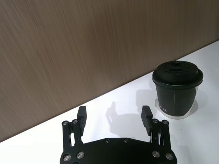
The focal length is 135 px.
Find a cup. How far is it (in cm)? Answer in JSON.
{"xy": [176, 89], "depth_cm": 23.1}
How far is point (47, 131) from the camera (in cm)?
33.2
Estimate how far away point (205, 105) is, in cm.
28.7
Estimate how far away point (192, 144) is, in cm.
22.3
